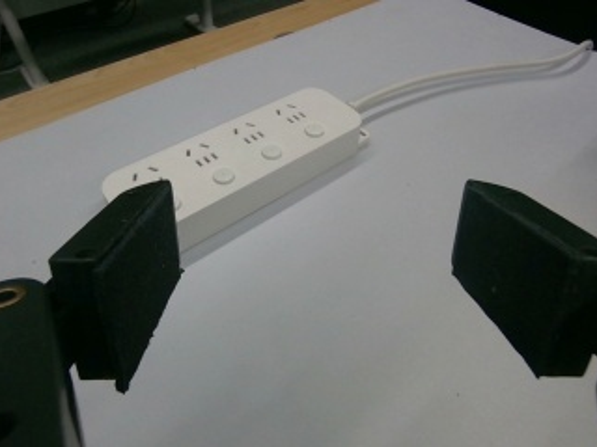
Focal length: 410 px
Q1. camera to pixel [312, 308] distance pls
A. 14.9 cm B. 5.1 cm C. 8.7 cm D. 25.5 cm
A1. D. 25.5 cm

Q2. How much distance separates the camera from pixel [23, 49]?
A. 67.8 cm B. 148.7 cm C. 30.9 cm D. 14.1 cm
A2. B. 148.7 cm

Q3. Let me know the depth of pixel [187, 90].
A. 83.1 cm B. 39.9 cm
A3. B. 39.9 cm

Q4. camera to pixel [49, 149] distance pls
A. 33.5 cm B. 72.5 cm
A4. A. 33.5 cm

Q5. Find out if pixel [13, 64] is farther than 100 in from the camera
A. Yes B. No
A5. B. No

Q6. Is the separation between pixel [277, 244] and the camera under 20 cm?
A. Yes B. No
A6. B. No

